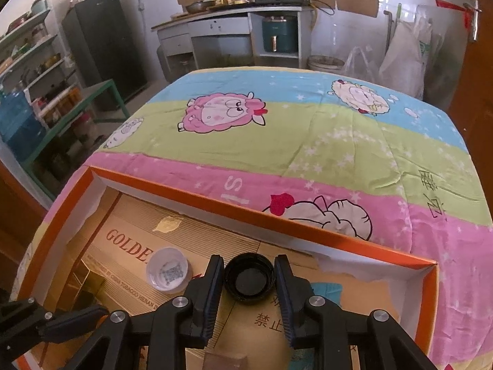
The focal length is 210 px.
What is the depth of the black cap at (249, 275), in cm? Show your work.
Physical size ≈ 3.0 cm
Edge pixels: (249, 252), (249, 303)
Size in the image = 303 - 252 = 51 px
Distance from the camera = focal length · physical size / size in the image = 210 · 3.0 / 51 = 12.4 cm
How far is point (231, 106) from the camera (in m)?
0.26
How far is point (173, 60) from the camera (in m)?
1.45
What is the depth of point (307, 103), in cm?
24.0
